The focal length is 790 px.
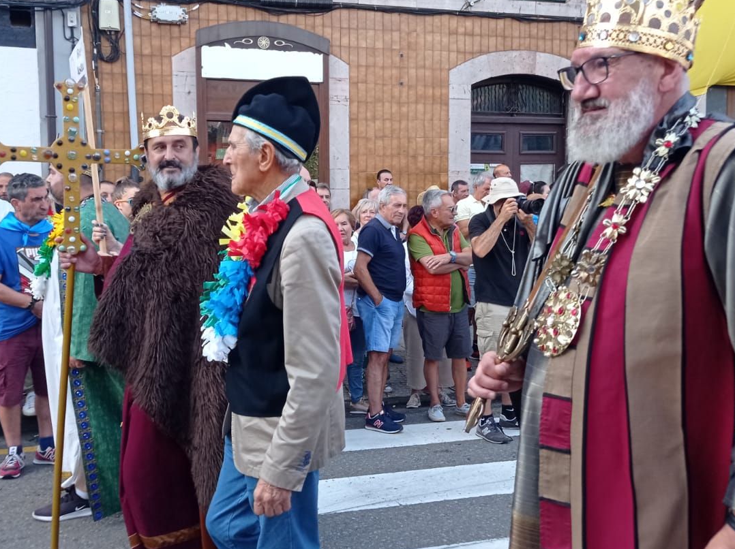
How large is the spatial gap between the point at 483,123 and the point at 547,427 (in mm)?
11065

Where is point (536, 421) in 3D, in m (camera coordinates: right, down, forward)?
(0.41, 0.36, 1.94)

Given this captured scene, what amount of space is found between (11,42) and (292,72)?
12.0 ft

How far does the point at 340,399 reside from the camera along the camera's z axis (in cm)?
275

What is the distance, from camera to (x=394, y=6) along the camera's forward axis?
1152 centimetres

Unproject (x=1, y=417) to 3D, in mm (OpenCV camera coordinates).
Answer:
(-2440, 955, 5260)

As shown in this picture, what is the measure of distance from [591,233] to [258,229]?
1164 millimetres

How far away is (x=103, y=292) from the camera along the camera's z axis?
3.47 metres

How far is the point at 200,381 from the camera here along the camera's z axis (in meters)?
3.13

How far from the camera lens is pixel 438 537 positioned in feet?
14.0

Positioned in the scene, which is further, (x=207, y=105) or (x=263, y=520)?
(x=207, y=105)

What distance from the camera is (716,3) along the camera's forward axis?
12570 mm

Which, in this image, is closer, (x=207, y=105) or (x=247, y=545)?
(x=247, y=545)

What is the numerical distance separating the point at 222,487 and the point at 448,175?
9.74 m

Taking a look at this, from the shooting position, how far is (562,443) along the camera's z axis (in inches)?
72.3

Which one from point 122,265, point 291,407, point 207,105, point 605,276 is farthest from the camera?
point 207,105

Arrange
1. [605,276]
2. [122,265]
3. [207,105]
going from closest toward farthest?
[605,276] → [122,265] → [207,105]

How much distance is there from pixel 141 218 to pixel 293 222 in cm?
122

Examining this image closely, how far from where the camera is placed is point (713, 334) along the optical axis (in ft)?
5.49

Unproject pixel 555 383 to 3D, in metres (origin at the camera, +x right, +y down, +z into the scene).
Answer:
(0.44, 0.25, 1.86)

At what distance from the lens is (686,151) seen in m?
1.77

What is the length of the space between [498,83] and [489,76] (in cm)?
47

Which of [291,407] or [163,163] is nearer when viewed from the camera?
[291,407]
